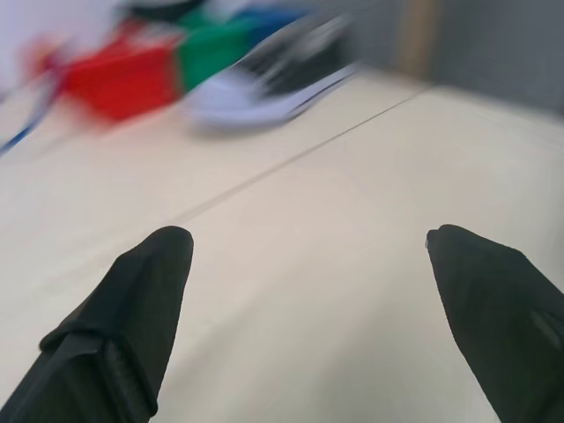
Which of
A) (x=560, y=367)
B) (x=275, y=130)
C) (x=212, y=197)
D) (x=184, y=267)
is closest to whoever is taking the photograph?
(x=560, y=367)

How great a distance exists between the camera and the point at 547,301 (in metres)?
0.062

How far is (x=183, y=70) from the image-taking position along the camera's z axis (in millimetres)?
434

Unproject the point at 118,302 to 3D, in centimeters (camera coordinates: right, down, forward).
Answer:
(-2.9, 1.6, 6.2)

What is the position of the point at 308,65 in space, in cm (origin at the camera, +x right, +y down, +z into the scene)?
(3.6, -18.4, 43.2)

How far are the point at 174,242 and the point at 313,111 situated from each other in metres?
0.358

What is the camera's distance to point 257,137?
0.360 m

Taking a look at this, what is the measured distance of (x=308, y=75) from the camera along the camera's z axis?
16.76 inches

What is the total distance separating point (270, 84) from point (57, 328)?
0.355 meters

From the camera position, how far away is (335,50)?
1.562 ft

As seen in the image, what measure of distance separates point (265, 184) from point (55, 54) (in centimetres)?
32.5

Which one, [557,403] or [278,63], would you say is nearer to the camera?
[557,403]

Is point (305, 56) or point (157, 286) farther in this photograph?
point (305, 56)

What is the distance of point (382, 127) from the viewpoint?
37.6cm

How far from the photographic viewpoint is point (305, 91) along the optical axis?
16.15 inches

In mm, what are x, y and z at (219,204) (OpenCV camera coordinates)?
(-45, -6, 263)

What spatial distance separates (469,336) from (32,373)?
0.287 feet

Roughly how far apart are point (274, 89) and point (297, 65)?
0.215ft

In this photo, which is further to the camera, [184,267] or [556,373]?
[184,267]

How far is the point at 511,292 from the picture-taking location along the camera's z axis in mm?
67

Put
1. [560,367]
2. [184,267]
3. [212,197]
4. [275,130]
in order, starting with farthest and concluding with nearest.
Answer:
[275,130]
[212,197]
[184,267]
[560,367]

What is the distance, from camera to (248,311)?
0.167 meters
